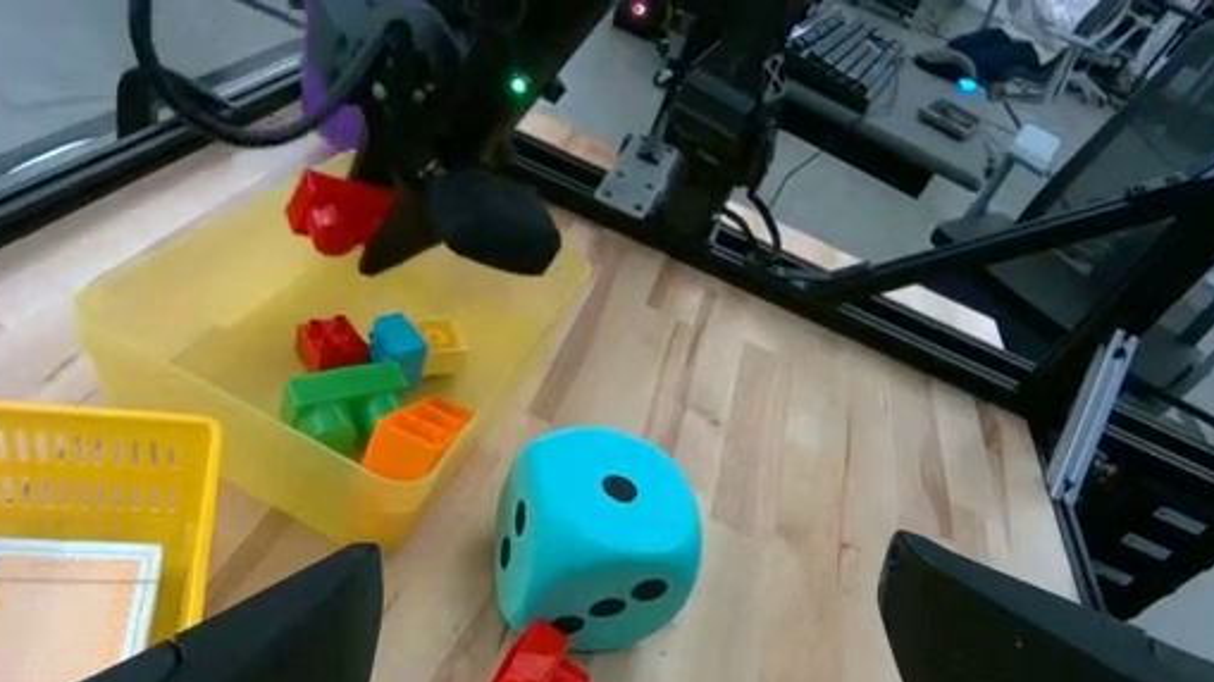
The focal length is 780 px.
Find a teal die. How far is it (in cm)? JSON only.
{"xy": [595, 540], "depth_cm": 32.6}
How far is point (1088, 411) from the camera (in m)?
0.635
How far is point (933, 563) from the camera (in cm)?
9.4
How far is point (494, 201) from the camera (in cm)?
35.5
